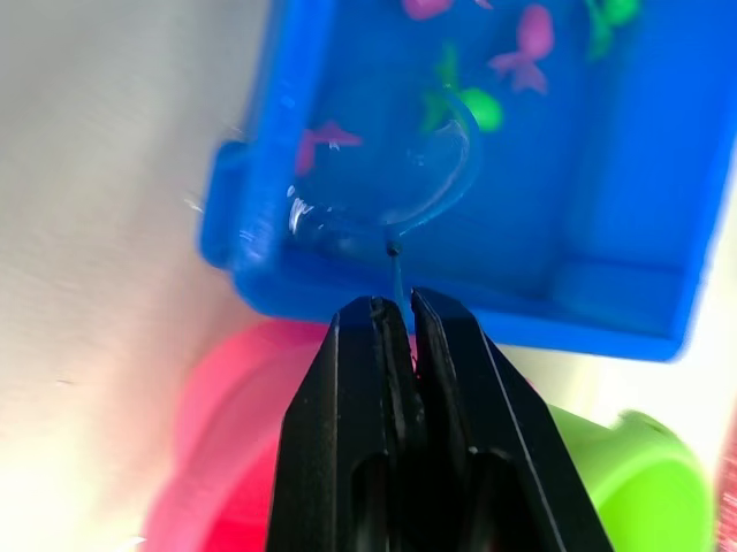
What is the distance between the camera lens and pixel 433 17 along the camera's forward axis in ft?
0.587

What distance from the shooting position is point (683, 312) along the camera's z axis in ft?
0.634

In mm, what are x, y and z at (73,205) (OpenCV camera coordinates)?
(-98, -22, 148)

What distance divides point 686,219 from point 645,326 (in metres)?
0.051

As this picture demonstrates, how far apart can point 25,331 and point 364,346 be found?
0.449 ft

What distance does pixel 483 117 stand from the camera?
195mm

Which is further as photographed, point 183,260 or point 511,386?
point 183,260

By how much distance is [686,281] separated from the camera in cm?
19.5

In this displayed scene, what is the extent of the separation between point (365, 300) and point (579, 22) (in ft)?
0.674

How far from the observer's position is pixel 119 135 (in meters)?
0.150

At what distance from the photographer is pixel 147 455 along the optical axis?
0.168 m

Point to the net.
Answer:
(396, 170)

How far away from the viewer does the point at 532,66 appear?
20.4cm

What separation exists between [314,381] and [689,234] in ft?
0.662

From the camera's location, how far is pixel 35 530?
0.154 meters

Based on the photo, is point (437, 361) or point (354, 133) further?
point (354, 133)

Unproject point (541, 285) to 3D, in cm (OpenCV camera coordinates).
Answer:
(8.8, 0.7, 22.8)
